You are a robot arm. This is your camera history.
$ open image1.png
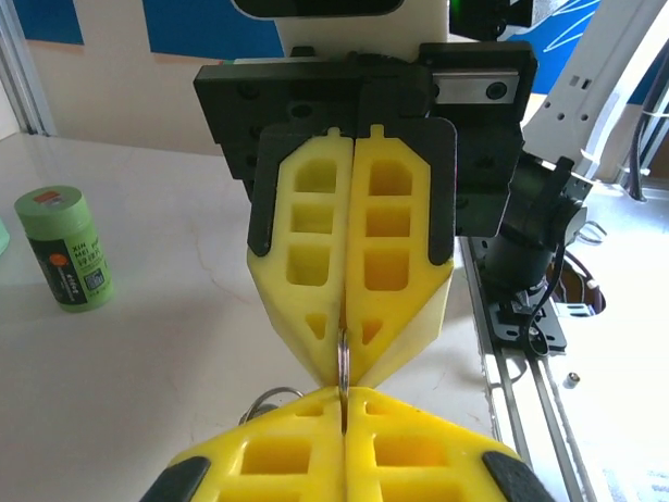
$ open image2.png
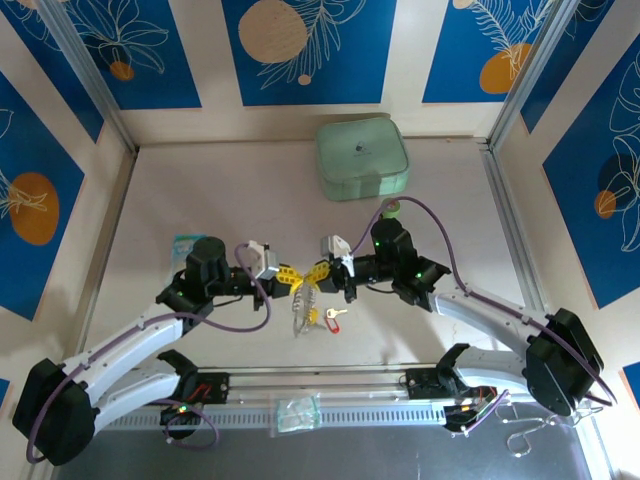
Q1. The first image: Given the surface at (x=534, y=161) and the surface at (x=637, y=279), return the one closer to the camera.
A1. The surface at (x=534, y=161).

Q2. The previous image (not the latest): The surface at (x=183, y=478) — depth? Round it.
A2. About 6 cm.

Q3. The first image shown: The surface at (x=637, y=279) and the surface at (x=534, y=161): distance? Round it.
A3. About 24 cm.

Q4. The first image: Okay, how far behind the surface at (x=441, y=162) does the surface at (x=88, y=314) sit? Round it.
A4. About 29 cm.

